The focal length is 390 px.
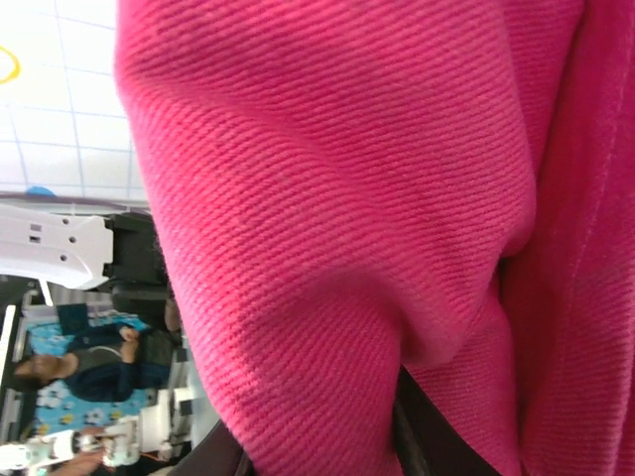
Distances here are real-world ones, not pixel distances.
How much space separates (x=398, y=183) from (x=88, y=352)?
321.9cm

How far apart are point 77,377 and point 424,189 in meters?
3.277

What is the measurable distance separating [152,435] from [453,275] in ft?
3.833

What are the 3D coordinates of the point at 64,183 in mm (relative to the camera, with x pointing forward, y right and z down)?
(697, -463, -100)

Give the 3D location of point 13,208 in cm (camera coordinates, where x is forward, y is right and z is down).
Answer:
(31.9, -25.5, -2.5)

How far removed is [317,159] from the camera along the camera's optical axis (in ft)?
0.197

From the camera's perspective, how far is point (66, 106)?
59.0 cm

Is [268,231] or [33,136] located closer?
[268,231]

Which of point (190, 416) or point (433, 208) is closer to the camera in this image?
point (433, 208)

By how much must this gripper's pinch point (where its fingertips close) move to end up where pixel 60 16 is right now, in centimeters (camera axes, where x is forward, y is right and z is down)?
(40.2, -33.9, -32.2)

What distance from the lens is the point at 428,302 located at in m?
0.066

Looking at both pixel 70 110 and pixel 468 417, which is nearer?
pixel 468 417

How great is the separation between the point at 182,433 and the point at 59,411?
298.4cm

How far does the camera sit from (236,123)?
0.057m

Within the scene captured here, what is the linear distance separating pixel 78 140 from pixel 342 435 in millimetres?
733

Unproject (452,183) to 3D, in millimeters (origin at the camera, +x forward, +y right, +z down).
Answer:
(67, 23, -10)

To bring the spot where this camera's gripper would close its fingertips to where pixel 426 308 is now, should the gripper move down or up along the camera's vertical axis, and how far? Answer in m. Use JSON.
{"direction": "up", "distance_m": 0.023}

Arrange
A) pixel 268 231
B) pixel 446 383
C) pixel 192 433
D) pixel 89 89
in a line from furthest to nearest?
pixel 192 433
pixel 89 89
pixel 446 383
pixel 268 231

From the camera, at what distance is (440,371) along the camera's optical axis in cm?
8.7

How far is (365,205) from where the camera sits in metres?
0.061

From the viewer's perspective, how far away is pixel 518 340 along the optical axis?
10.1cm

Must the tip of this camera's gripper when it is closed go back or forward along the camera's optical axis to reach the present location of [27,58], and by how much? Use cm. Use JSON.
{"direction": "forward", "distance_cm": 42.9}

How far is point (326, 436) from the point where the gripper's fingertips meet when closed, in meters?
0.039

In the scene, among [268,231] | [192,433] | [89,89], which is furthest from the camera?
[192,433]

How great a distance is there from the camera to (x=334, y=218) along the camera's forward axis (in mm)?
58

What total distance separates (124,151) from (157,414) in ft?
2.408

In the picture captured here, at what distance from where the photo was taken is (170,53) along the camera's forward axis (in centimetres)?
5.6
